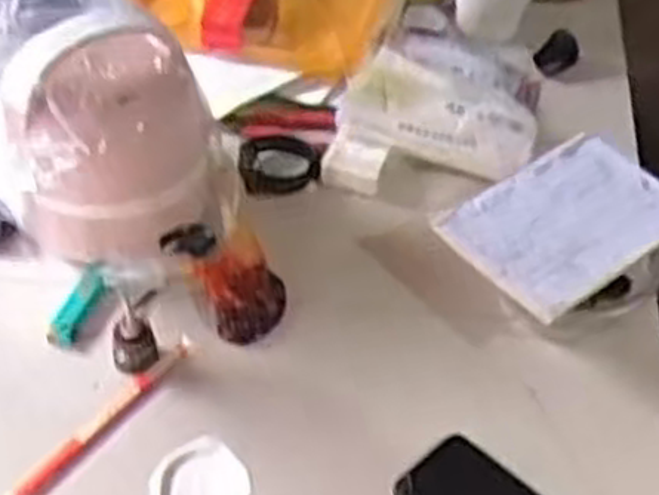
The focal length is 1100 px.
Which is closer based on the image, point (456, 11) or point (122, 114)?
point (122, 114)

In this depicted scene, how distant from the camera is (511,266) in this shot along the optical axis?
0.848 metres

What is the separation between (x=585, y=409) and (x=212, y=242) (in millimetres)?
326

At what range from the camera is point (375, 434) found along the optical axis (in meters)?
0.809

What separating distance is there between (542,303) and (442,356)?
9.3 centimetres

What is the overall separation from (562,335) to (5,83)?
45.0cm

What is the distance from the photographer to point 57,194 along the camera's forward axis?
0.830 metres

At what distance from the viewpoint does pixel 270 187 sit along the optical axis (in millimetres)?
962

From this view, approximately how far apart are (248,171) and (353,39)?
7.45 inches

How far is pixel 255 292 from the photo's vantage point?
88.8cm

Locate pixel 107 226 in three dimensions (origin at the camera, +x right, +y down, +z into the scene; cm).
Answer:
(-16.7, -1.6, 86.2)

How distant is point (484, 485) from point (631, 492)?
0.106 meters

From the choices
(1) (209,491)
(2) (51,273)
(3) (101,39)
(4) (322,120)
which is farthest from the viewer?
(4) (322,120)

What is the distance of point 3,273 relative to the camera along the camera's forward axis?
0.900m

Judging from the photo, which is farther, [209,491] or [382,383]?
[382,383]

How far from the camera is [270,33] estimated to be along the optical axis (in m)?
1.008

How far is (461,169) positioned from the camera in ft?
3.193

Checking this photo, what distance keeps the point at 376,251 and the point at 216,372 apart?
7.04 inches

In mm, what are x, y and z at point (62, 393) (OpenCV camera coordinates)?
(-193, 107, 827)

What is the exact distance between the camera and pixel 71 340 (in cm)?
85.7

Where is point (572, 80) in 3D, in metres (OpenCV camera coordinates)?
(0.241, -0.165, 1.082)

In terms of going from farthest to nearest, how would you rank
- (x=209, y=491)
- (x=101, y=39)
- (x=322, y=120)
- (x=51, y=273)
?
(x=322, y=120) > (x=51, y=273) > (x=101, y=39) > (x=209, y=491)

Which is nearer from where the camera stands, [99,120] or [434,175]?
[99,120]
